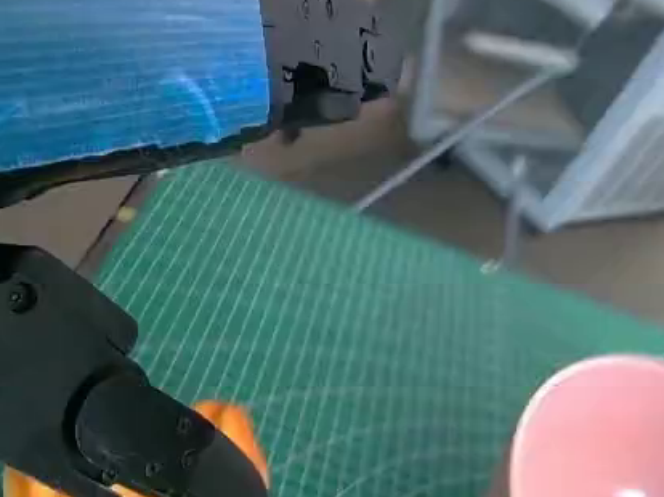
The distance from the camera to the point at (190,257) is 40.7 centimetres.
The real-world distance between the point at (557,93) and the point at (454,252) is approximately 91.8 centimetres.
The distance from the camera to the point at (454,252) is 49.8 centimetres.
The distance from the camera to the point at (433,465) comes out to 35.8 centimetres.
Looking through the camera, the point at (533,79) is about 105.4 centimetres away.
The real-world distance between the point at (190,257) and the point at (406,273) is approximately 15.8 centimetres.
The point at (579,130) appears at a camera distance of 131.4 centimetres.
